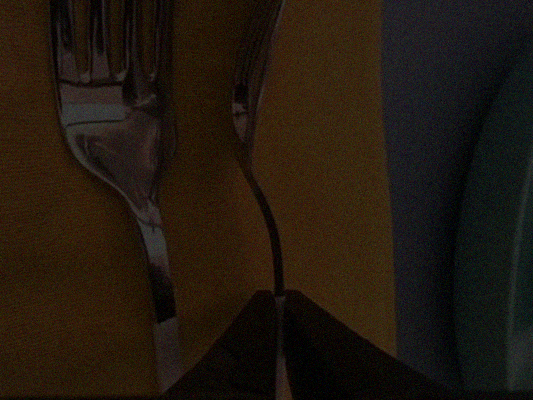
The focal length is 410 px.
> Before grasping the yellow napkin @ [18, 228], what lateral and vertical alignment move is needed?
2.1 inches to the left, then 1.1 inches up
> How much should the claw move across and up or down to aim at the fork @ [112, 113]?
1.5 inches to the left, then 1.9 inches up
